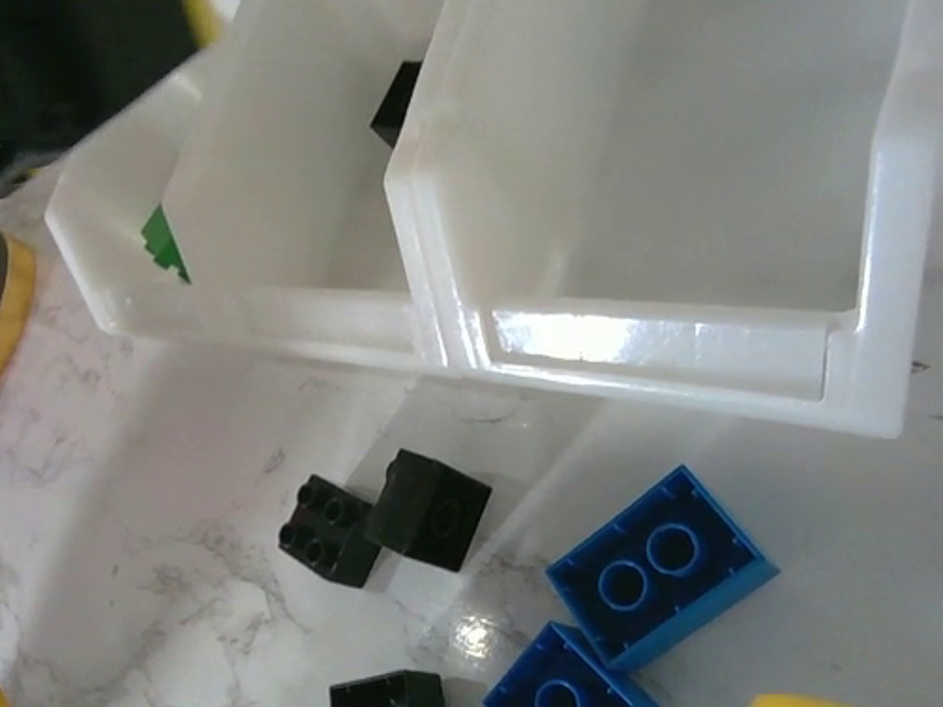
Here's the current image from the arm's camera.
Which vertical line of a 3x3 composition grid lies closer to the blue brick seen at 670,561: right or left?
Options: left | right
-> right
If the robot turned its wrist camera as little as possible so that the blue brick seen at 670,561 just slipped out of view, would it turn left or right?
Options: right | left
-> left
